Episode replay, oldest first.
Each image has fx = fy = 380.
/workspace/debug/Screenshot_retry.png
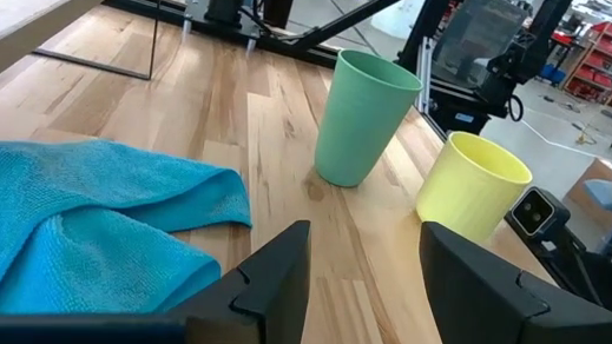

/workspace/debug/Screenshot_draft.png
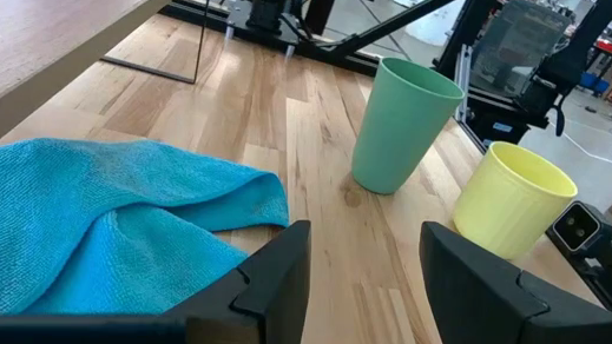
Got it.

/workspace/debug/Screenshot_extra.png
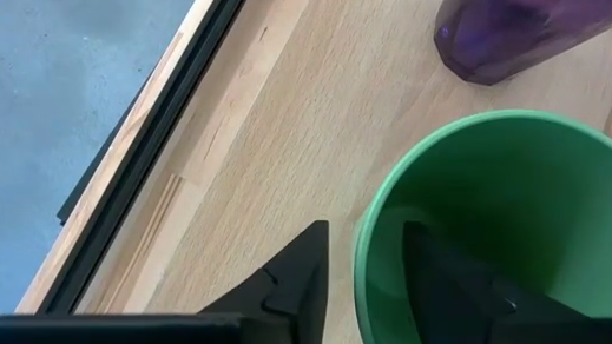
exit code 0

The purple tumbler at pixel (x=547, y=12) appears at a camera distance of 13.8 centimetres.
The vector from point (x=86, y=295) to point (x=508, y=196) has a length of 35.3 centimetres.
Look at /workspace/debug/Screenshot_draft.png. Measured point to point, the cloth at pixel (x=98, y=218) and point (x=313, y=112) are 34.1 centimetres apart.
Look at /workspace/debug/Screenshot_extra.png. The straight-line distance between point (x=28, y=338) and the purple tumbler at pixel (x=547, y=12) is 17.3 centimetres.
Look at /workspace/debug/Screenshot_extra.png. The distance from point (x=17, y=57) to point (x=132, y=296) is 115.0 centimetres.
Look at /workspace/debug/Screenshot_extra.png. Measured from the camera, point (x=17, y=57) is 116.5 centimetres away.
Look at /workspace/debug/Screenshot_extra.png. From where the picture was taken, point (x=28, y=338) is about 3.6 centimetres away.
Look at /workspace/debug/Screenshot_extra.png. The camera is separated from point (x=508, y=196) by 13.7 centimetres.
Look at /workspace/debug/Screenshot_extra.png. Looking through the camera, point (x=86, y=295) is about 34.7 centimetres away.
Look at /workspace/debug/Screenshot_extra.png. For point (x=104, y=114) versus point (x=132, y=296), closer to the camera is point (x=132, y=296).
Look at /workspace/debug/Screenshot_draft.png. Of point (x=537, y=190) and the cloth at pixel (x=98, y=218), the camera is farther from point (x=537, y=190).
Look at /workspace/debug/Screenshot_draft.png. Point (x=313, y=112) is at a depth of 51.8 centimetres.
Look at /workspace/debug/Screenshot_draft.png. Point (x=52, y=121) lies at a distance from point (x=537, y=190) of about 42.0 centimetres.
